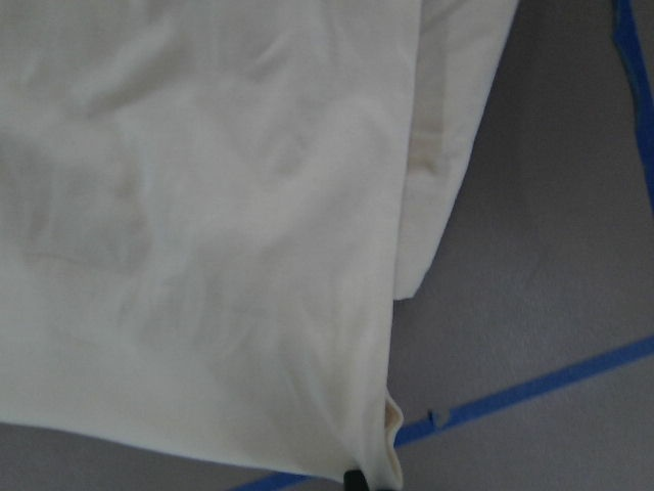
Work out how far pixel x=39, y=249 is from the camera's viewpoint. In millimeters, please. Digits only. 199
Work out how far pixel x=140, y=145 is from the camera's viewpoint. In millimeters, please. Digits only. 188
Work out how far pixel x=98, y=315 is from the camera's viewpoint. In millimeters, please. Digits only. 204
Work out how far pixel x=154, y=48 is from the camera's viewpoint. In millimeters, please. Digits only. 180
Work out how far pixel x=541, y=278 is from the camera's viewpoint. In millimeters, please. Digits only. 212
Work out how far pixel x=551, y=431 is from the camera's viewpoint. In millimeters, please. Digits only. 232
